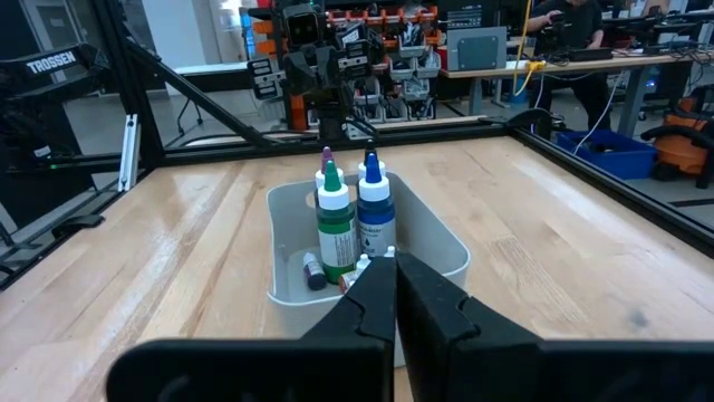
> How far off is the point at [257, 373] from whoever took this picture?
Around 34 millimeters.
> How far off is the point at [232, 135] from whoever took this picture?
Around 837 millimeters.
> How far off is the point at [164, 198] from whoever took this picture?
Around 581 millimeters.
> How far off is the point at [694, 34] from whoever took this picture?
Around 2838 millimeters.
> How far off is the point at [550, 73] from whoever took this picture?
Around 2251 millimeters.
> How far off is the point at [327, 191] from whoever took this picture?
Around 316 millimeters.
